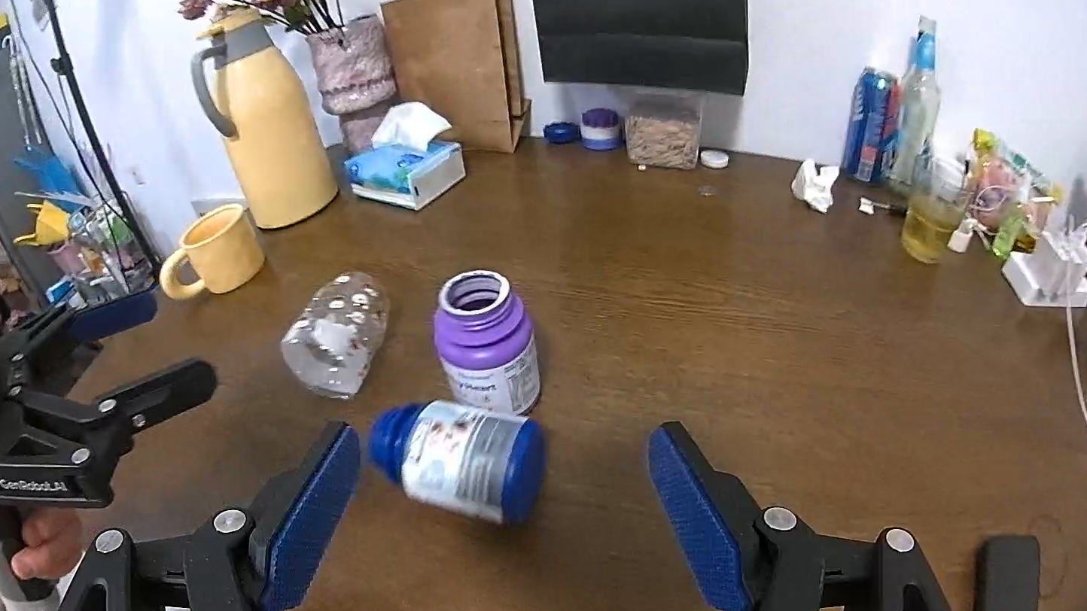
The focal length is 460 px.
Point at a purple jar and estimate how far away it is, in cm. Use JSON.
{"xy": [480, 322], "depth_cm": 26.7}
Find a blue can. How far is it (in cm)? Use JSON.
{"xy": [878, 91], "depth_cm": 41.6}
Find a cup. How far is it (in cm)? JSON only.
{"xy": [220, 247], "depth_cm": 47.4}
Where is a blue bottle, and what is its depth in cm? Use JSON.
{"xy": [472, 461], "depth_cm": 24.1}
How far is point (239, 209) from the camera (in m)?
0.51
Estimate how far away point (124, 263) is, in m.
1.47
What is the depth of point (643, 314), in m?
0.38
